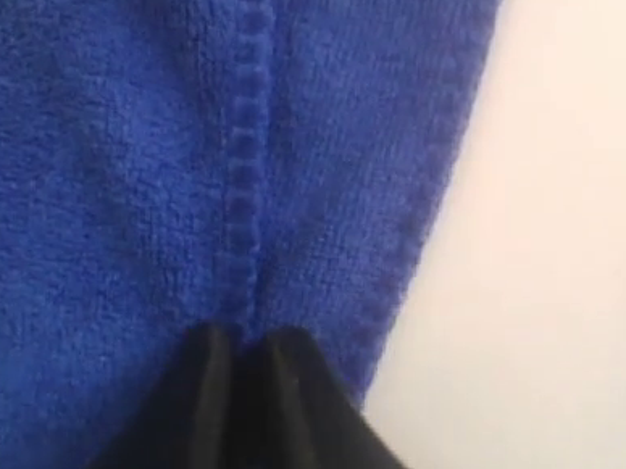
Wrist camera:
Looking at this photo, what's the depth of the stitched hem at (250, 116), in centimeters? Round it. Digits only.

11

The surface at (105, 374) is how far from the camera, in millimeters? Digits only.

105

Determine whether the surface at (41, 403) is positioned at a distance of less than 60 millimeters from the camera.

No.

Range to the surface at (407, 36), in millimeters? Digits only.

113

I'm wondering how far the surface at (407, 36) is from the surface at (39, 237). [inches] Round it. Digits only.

2

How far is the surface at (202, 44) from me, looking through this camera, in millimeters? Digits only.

104

